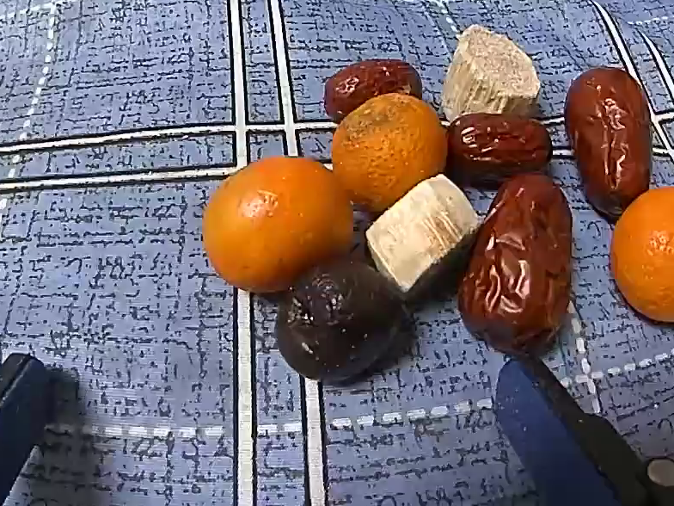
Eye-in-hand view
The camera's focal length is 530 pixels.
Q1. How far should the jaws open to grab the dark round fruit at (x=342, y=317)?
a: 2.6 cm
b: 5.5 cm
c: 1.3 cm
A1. a

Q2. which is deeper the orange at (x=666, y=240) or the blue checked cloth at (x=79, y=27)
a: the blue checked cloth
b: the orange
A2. a

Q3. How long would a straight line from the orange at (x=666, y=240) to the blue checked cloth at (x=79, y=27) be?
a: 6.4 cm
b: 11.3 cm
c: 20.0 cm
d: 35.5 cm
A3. c

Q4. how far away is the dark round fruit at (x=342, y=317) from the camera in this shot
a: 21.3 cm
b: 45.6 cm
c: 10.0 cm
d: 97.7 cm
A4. c

